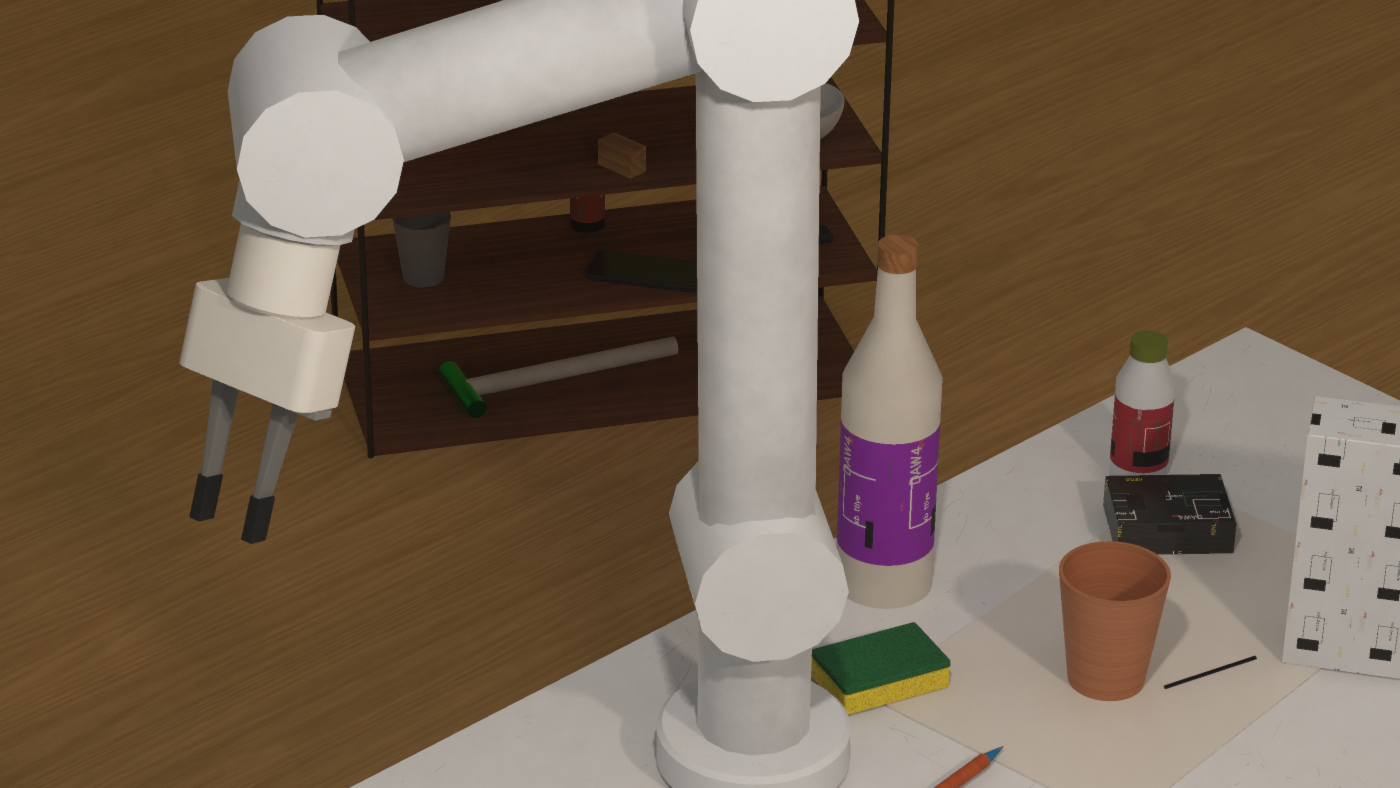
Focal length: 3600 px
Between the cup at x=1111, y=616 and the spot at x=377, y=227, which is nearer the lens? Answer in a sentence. Checking the spot at x=377, y=227 against the cup at x=1111, y=616, the one with less depth is the cup at x=1111, y=616.
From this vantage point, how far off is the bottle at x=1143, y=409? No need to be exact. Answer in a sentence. The distance between the camera and the bottle at x=1143, y=409 comes out to 2.9 meters.
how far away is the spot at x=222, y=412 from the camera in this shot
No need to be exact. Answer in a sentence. The camera is separated from the spot at x=222, y=412 by 2.4 meters.
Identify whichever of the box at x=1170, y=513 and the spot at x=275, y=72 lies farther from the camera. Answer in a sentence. Comparing the spot at x=275, y=72 and the box at x=1170, y=513, the more distant object is the box at x=1170, y=513.
